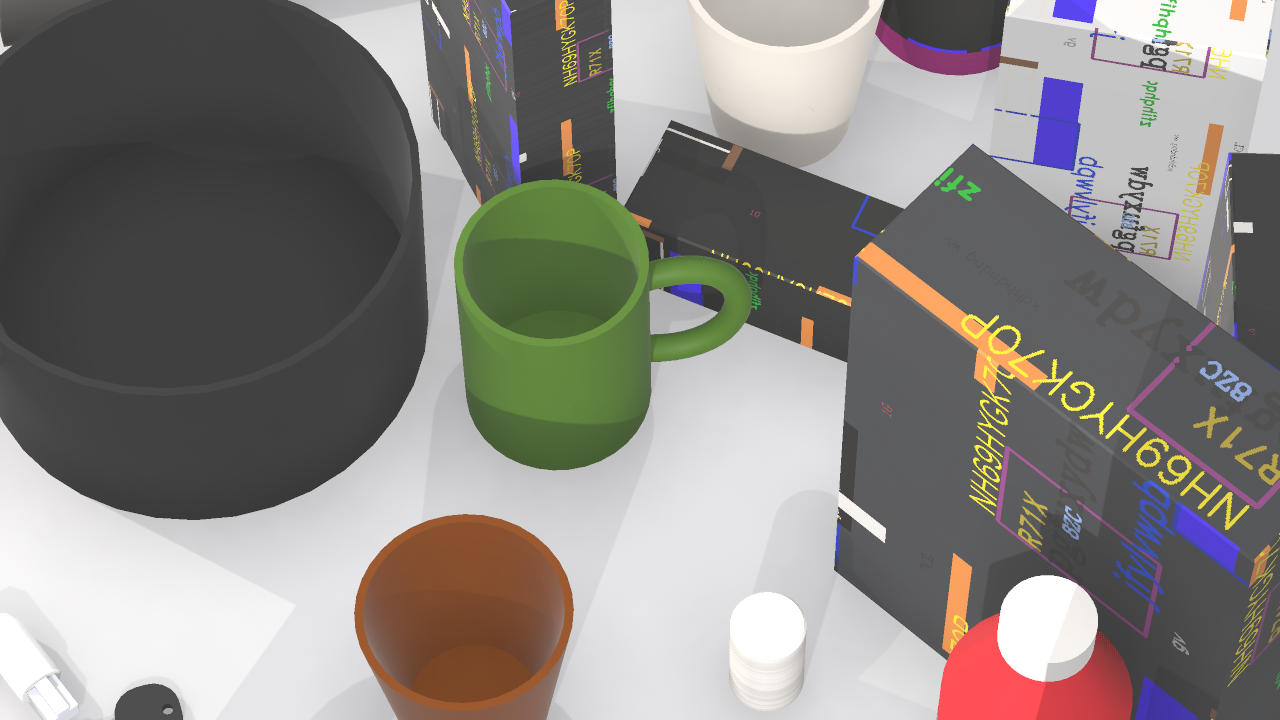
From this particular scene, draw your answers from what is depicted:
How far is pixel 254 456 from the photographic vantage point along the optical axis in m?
1.463

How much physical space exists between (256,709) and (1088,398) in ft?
1.138

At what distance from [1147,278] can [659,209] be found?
266mm

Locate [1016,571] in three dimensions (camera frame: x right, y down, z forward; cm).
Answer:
(12.3, 6.9, 137.2)

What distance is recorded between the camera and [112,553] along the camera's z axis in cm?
149.1

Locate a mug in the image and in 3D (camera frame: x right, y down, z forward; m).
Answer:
(565, 289), at (-0.027, -0.026, 1.521)

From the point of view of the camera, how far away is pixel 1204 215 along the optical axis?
4.861ft

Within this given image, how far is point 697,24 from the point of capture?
1.501m

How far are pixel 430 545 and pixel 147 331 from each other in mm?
175

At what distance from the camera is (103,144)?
5.125ft

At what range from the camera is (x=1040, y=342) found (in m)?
1.282

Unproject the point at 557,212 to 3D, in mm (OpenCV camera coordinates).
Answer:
(-29, -52, 1476)

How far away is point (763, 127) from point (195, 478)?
24.8 cm

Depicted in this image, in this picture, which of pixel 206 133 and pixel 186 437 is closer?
pixel 186 437

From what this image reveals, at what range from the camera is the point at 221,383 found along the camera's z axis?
141.6 cm

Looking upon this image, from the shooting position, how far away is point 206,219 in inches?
61.26

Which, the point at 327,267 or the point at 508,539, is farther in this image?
the point at 327,267

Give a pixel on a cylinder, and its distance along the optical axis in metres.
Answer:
(767, 651), 1.422 metres
